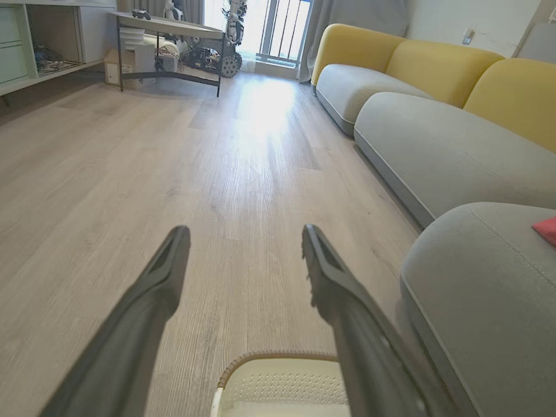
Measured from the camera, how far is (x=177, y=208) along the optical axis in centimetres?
94.8

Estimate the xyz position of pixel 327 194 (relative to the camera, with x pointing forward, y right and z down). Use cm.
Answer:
(125.7, 21.2, -6.3)

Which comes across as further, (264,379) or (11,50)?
(11,50)

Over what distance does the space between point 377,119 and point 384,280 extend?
97.4 cm

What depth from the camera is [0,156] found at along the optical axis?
980mm

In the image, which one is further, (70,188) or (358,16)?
(358,16)

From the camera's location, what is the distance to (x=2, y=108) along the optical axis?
1.338m

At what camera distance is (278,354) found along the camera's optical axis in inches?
17.58

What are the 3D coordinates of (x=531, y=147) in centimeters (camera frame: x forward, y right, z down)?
(110.6, 95.7, -23.2)

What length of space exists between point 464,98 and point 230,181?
63.11 inches

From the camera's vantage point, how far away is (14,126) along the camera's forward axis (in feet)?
3.935

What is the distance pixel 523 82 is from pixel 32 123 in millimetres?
2429

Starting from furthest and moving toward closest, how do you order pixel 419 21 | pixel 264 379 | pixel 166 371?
pixel 419 21 → pixel 166 371 → pixel 264 379

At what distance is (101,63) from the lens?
2.050 m

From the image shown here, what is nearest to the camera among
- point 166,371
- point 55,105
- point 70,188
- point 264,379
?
point 264,379

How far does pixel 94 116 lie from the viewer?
146.0 centimetres

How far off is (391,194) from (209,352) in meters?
1.107

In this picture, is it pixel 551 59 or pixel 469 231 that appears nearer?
pixel 469 231

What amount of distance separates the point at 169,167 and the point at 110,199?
1.029 feet

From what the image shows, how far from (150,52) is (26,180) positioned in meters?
1.610

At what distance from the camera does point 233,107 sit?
209.1cm

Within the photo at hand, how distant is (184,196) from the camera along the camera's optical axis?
1016mm

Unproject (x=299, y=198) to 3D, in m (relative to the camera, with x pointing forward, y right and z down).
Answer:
(1.173, 0.083, -0.043)
